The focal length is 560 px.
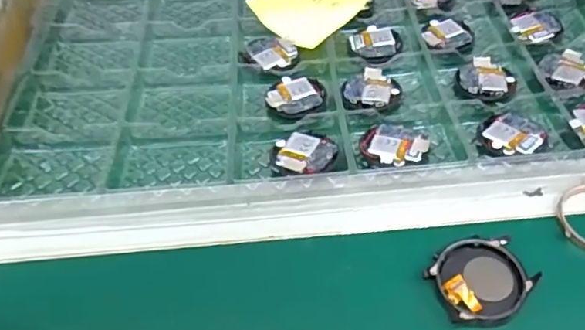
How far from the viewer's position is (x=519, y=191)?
12.77 inches

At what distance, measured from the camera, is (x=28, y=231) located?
1.083ft

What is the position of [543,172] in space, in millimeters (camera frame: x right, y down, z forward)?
(152, 5, 330)

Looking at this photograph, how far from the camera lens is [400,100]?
1.289 feet

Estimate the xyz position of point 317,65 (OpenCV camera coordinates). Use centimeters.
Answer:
(1.9, -7.6, 42.3)

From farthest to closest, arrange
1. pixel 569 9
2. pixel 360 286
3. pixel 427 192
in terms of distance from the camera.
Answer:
pixel 569 9
pixel 427 192
pixel 360 286

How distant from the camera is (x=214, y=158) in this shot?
0.359 m

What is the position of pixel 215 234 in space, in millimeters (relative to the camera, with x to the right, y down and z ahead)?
(-42, 39, 320)

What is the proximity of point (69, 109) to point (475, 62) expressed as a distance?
293 millimetres

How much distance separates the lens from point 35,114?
39.3 cm

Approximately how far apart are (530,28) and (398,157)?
7.28 inches

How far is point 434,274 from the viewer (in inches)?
11.24

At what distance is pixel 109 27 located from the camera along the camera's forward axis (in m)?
0.471

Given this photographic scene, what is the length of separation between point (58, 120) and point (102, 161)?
5.7cm

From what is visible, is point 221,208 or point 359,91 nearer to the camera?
point 221,208

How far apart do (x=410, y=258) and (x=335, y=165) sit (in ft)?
0.245

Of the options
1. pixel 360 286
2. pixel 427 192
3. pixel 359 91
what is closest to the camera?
pixel 360 286

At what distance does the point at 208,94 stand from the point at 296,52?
0.076m

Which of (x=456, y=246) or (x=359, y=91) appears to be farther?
(x=359, y=91)

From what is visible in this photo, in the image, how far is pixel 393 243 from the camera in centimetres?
30.6

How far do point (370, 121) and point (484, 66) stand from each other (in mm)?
104

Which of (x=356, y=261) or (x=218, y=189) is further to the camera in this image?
(x=218, y=189)

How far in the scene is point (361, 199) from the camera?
32.7 centimetres
